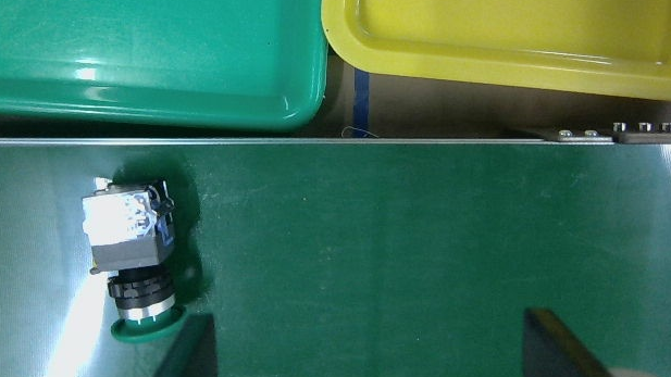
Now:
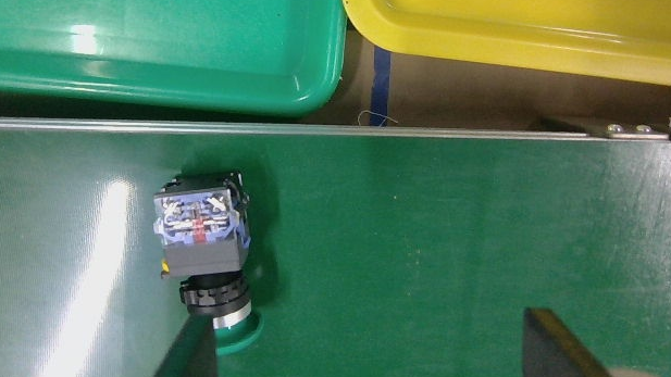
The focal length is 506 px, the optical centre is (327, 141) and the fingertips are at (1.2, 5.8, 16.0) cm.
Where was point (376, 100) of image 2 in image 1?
[358, 117]
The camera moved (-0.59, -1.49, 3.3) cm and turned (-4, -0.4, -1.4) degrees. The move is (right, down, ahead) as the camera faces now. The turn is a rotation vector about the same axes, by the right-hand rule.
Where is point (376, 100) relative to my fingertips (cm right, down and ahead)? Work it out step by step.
Same point in image 1: (358, 117)
Lens distortion: small
Without the rotation = (358, 117) rotated by (4, 0.4, 1.4) degrees = (363, 82)
Parallax in y = 82 - 100 = -18 px
Pixels from centre = 82 - 141 = -59 px
Depth = (focal length · move down - pixels from centre · move ahead) / parallax = (506 · (-1.49) - (-59) · 3.3) / (-18) = (-753.94 - (-194.7)) / (-18) = -559.24 / (-18) = 31.1 cm
Right of the camera = (x - centre x) · depth / focal length = (376 - 327) · 31.1 / 506 = 3.0 cm
Down from the camera = (y - centre y) · depth / focal length = (100 - 141) · 31.1 / 506 = -2.5 cm
From the fingertips = (right, down, depth) - fingertips = (3.0, -2.5, 31.1) - (1.2, 5.8, 16.0) = (1.8, -8.3, 15.1) cm
Would closing now pinch that exact spot? no
